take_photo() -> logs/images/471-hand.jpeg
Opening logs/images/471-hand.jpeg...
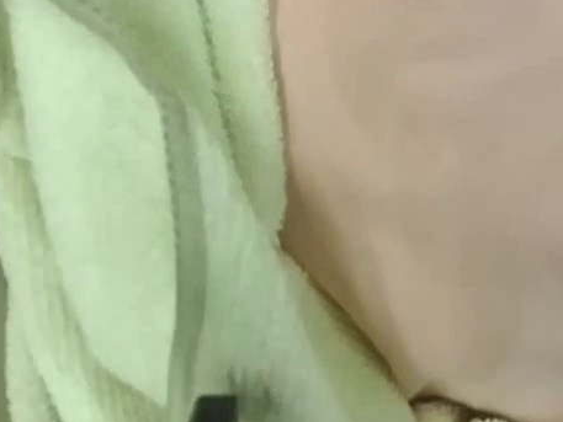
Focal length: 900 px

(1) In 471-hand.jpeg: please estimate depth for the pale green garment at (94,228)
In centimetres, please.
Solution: 18 centimeters
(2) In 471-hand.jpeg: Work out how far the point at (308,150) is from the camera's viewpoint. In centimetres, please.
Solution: 19 centimeters
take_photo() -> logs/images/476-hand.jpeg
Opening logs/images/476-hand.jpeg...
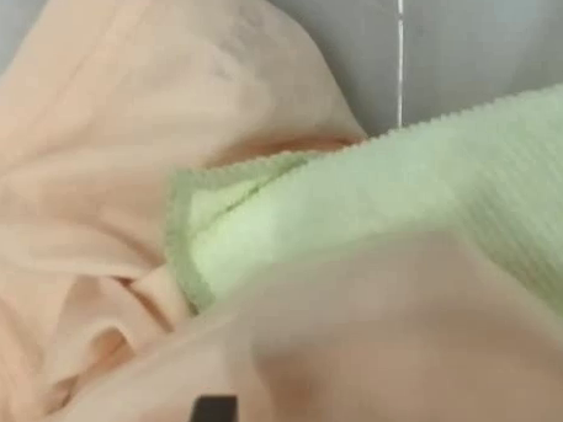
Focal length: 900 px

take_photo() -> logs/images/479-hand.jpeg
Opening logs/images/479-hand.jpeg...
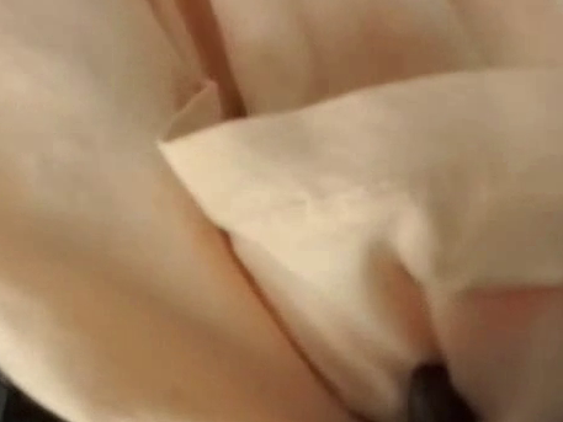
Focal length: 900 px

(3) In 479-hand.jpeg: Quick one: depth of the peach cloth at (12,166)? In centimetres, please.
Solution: 16 centimeters
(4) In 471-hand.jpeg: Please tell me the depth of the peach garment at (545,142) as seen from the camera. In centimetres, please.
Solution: 19 centimeters
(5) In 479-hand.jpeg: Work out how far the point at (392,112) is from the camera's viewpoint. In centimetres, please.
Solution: 14 centimeters
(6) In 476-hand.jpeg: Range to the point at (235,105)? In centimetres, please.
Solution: 24 centimeters
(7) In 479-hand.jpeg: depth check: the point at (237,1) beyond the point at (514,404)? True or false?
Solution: true
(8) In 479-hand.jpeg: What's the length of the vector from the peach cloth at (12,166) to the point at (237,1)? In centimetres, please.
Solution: 5 centimeters
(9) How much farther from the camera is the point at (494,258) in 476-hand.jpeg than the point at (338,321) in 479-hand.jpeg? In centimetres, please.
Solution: 3 centimeters
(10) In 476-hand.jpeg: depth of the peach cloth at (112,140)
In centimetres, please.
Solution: 24 centimeters
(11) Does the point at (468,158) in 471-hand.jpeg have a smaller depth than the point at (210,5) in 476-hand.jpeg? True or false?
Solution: true
